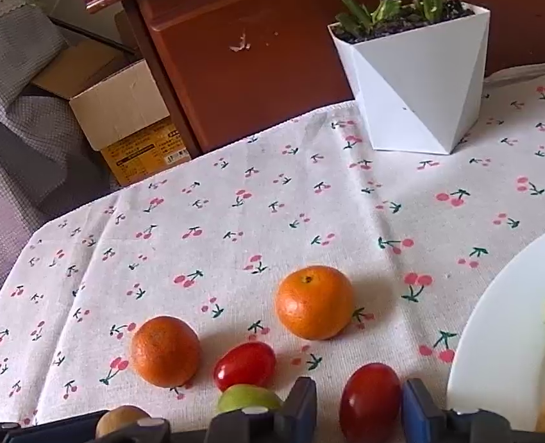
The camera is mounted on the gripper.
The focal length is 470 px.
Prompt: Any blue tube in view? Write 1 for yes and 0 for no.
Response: 0

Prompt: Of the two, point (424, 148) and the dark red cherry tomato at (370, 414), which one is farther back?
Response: point (424, 148)

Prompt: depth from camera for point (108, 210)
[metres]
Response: 0.383 m

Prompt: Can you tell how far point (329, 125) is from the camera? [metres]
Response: 0.364 m

